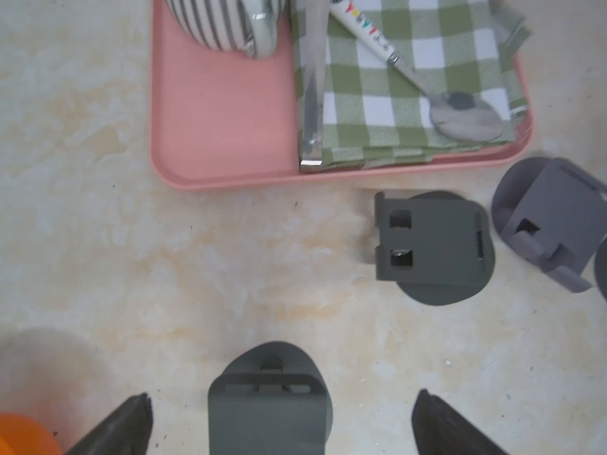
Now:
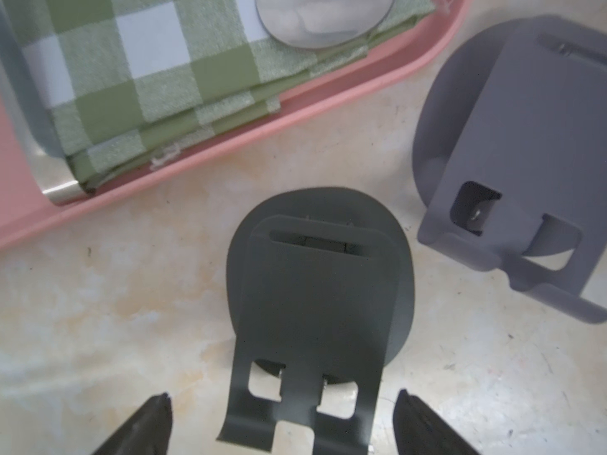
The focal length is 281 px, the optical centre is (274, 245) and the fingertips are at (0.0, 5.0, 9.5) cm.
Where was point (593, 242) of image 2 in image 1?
[580, 260]
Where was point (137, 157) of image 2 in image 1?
[356, 161]
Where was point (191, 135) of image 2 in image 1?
[386, 159]
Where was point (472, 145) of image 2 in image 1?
[528, 203]
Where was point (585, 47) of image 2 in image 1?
[579, 176]
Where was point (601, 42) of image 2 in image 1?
[586, 176]
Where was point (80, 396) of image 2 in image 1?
[262, 291]
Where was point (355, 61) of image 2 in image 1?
[472, 151]
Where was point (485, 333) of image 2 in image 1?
[521, 306]
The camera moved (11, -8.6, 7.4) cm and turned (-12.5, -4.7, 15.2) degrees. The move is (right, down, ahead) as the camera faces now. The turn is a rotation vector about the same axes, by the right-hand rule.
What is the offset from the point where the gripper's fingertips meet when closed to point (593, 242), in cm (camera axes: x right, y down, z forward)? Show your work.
Same point in image 1: (580, 260)
Lens distortion: small
With the camera's turn undone = (580, 260) rotated by (12.5, 4.7, -15.2) degrees = (636, 100)
Disparity in y = 100 - 242 = -142 px
Pixels from centre = 100 - 245 = -145 px
Depth = (focal length · move down - pixels from centre · move ahead) / disparity = (281 · (-8.6) - (-145) · 7.4) / (-142) = (-2416.6 - (-1073)) / (-142) = -1343.6 / (-142) = 9.5 cm
Right of the camera = (x - centre x) · depth / focal length = (593 - 274) · 9.5 / 281 = 10.8 cm
Down from the camera = (y - centre y) · depth / focal length = (242 - 245) · 9.5 / 281 = -0.1 cm
From the fingertips = (right, down, depth) - fingertips = (10.8, -0.1, 9.5) - (0.0, 5.0, 9.5) = (10.8, -5.1, 0.0) cm
Between the fingers? no
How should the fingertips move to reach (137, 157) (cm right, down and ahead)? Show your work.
Same point in image 1: (356, 161)
Lens distortion: small
With the camera's turn undone = (356, 161) rotated by (12.5, 4.7, -15.2) degrees = (354, 60)
Disparity in x = 354 - 137 = 217 px
Pixels from centre = 354 - 274 = 80 px
Depth = (focal length · move right - pixels from centre · move ahead) / disparity = (281 · 11 - 80 · 7.4) / 217 = (3091 - 592) / 217 = 2499 / 217 = 11.5 cm
Right of the camera ≈ -5.6 cm
Down from the camera ≈ -3.4 cm
From the fingertips = (right, down, depth) - fingertips = (-5.6, -3.4, 11.5) - (0.0, 5.0, 9.5) = (-5.6, -8.4, 2.0) cm
Between the fingers? no
